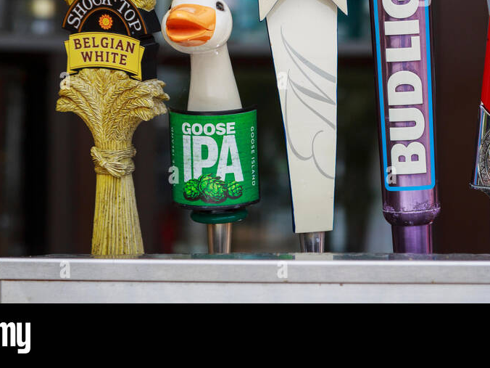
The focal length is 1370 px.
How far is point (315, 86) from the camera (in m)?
1.22
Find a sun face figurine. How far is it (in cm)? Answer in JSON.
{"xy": [112, 37], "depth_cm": 118.6}
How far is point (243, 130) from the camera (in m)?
1.18
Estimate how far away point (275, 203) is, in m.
2.22
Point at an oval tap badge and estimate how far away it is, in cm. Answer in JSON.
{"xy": [110, 35], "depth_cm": 118.7}
